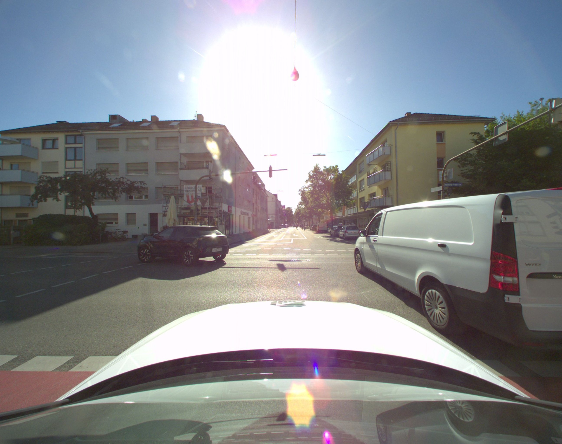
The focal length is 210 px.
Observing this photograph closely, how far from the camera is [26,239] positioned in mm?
16242

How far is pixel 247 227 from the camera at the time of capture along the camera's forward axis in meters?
34.9

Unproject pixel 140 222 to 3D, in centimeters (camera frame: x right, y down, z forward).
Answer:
(-1604, 14, 2336)

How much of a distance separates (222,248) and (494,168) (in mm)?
20783

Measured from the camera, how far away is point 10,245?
55.2 feet

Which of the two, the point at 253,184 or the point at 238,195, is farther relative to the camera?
the point at 253,184

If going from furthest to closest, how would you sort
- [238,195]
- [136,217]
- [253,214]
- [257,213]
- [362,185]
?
[257,213] → [253,214] → [362,185] → [238,195] → [136,217]

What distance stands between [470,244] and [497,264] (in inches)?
13.6

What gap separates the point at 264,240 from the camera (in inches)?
900

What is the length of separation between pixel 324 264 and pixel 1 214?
37.9 metres

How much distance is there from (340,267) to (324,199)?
29.9 metres

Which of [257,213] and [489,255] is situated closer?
[489,255]

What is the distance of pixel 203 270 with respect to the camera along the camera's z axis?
7013 mm

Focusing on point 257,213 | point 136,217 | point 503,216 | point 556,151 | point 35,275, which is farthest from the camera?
point 257,213

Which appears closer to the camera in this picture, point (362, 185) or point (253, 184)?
point (362, 185)

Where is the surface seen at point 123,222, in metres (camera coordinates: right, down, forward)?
(-18.05, 0.24, 23.43)

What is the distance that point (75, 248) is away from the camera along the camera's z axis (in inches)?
588

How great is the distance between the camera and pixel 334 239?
22.7m

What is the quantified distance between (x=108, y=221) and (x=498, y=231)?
102 feet

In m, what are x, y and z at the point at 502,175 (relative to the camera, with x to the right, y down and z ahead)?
(16.65, -3.40, 16.09)

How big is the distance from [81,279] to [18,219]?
30.7 m

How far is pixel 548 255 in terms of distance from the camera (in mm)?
1891

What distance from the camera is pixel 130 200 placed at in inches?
923
